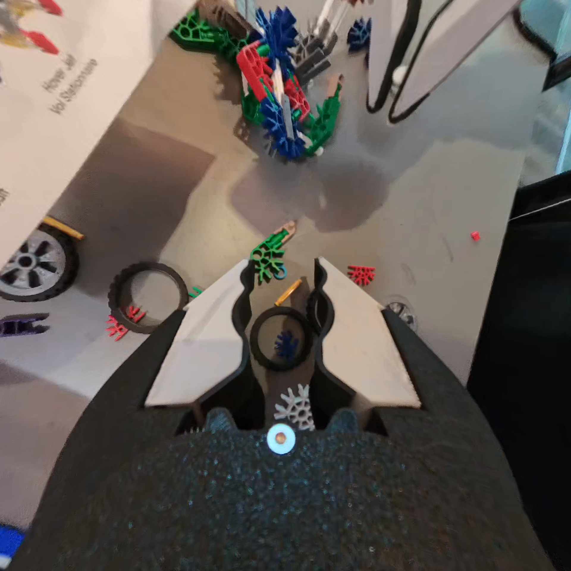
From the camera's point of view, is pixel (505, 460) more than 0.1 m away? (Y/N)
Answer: N
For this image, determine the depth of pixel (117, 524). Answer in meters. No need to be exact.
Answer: around 0.04 m
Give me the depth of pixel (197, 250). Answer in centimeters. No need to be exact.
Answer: around 16 cm
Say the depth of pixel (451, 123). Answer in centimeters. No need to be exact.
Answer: around 22 cm
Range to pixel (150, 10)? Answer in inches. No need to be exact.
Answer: around 3 in
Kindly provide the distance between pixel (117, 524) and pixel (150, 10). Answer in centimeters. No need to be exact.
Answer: around 14 cm
